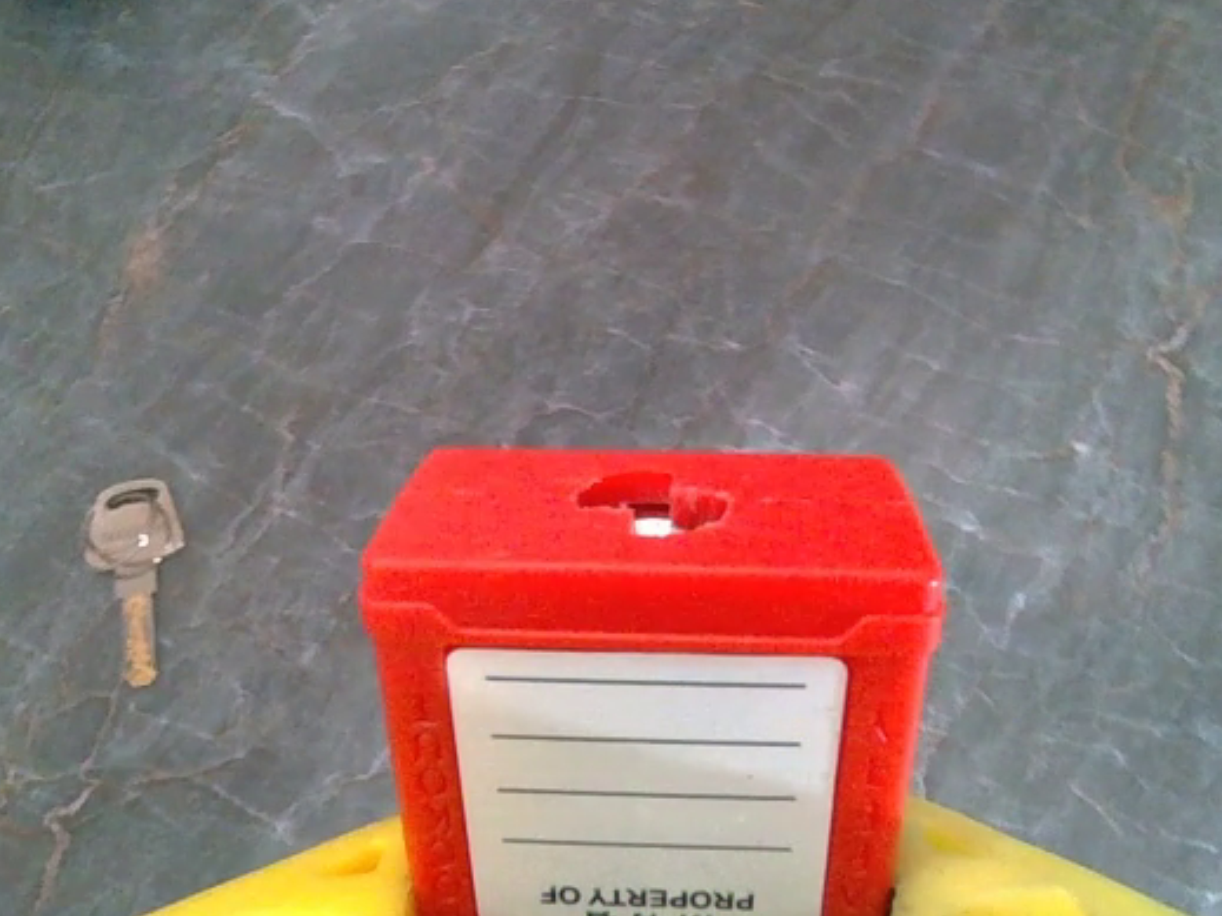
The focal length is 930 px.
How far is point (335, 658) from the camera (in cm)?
22.0
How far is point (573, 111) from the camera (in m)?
0.270
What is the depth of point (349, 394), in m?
0.243
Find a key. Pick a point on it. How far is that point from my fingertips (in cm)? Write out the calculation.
Where the fingertips would meet: at (659, 856), depth: about 9.4 cm
Key: at (133, 528), depth: about 23.1 cm
Forward = object depth - fingertip depth = 23.1 - 9.4 = 13.7 cm
Right of the fingertips: about -13.0 cm
Down from the fingertips: about -3.1 cm
Distance = sqrt(forward^2 + right^2 + down^2) = sqrt(13.7^2 + (-13.0)^2 + (-3.1)^2) = 19.1 cm
